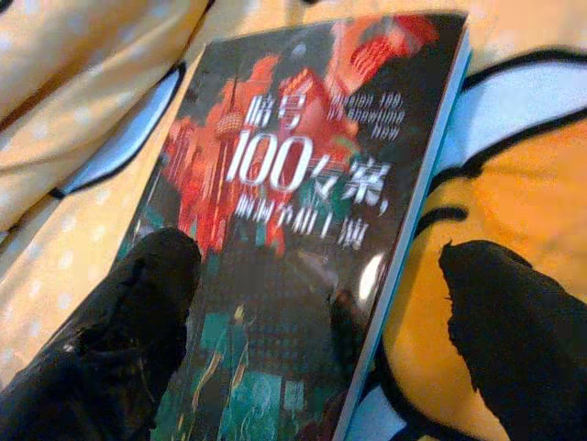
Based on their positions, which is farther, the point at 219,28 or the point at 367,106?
the point at 219,28

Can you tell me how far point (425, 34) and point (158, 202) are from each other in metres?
0.142

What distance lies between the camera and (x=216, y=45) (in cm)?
20.7

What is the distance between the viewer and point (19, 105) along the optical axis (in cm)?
22.5

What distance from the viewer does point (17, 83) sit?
21.2 cm

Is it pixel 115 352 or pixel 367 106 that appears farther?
pixel 367 106

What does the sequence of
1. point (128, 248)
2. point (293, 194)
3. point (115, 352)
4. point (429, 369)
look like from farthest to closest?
1. point (128, 248)
2. point (293, 194)
3. point (429, 369)
4. point (115, 352)

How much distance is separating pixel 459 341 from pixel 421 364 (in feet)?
0.109

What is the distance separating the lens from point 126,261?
78 millimetres

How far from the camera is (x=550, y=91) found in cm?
12.6

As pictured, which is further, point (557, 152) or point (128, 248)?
point (128, 248)

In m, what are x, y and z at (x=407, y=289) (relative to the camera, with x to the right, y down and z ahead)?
(0.040, 0.024, 0.129)

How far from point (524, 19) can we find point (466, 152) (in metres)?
0.055

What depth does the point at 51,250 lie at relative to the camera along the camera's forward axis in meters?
0.227

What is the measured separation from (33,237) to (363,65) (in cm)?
22.5

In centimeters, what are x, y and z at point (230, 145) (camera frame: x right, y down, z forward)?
(-2.9, -3.5, 17.6)

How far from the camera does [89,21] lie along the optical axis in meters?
0.202

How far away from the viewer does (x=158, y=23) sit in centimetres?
21.3

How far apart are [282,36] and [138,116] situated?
0.112m

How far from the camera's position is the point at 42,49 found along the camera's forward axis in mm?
204

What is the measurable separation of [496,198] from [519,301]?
6.4cm

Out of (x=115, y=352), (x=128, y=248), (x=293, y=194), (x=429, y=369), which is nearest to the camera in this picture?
(x=115, y=352)

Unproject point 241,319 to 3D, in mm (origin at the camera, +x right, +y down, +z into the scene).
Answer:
(-19, 38, 143)
